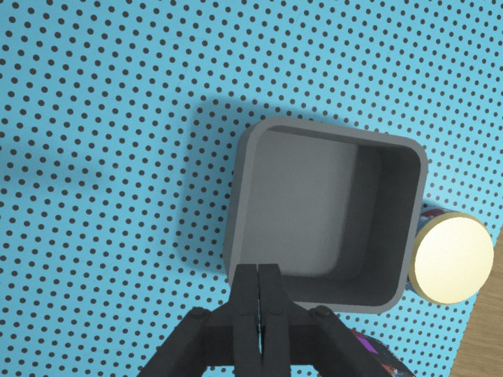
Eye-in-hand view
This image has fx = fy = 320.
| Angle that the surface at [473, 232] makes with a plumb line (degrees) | 90 |
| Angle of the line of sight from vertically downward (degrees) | 12 |
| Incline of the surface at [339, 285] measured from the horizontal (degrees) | 90 |
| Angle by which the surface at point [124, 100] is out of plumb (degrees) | 90 |
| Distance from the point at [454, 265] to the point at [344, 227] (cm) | 9.7 |
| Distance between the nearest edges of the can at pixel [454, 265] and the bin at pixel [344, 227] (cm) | 1.6 |
